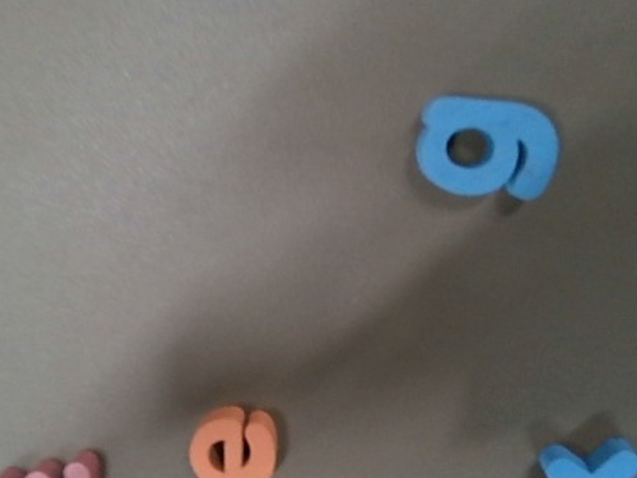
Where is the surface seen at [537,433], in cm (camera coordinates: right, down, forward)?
(6.2, 5.5, 19.2)

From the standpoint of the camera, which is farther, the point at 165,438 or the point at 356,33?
the point at 165,438

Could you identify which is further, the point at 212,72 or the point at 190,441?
the point at 190,441

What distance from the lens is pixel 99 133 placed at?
17.8 cm

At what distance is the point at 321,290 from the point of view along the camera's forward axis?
185 millimetres

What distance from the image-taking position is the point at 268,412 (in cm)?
19.3

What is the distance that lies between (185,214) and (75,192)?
0.107ft

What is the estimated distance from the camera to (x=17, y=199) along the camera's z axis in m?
0.182

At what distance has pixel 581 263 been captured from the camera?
0.597 feet

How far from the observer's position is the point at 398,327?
0.187 metres

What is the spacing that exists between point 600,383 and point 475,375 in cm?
3.4

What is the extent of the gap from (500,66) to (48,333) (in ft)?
0.482

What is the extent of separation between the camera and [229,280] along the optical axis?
0.185 metres

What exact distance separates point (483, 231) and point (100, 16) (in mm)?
117

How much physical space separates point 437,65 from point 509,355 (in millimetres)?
81

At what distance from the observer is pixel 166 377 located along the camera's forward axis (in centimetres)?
19.2

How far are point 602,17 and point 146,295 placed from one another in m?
0.139

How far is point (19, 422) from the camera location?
19.6 cm

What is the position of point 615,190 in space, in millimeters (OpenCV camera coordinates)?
(76, -12, 178)

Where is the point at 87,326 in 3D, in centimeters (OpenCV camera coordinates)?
(-6.9, 2.6, 18.9)
